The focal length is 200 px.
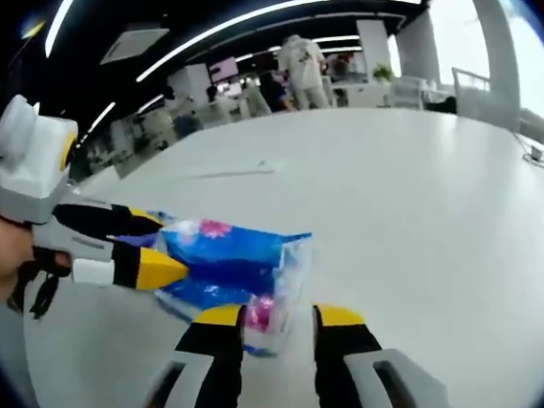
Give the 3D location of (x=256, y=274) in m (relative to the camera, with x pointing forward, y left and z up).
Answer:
(0.135, 0.011, -0.049)

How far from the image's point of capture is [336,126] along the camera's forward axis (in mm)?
497

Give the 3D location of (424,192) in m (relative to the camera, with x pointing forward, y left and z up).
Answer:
(0.201, -0.190, 0.018)

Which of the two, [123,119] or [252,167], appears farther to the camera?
[123,119]

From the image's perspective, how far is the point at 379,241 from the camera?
16.4 cm

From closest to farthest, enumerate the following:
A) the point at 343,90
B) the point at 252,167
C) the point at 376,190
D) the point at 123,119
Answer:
the point at 376,190, the point at 252,167, the point at 343,90, the point at 123,119

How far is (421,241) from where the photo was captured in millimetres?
148

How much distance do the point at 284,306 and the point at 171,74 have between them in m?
6.549

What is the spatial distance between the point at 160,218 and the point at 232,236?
0.513 ft

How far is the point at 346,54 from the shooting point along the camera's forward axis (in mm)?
3953

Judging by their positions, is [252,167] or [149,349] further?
[252,167]

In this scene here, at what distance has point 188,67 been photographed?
14.439ft

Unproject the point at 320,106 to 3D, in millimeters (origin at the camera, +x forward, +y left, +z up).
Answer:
(2276, -599, 1226)

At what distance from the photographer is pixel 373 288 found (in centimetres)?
12.8

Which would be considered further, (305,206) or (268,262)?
(305,206)

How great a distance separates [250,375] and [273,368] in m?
0.016

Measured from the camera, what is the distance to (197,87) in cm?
473.9

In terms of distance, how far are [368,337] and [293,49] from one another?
2.650 meters

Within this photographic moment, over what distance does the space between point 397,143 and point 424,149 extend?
58 millimetres

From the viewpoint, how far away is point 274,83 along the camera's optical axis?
6.951 feet

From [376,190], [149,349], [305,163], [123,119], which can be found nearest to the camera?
[149,349]

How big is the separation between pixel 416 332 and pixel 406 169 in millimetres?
240

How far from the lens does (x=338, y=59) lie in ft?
13.392
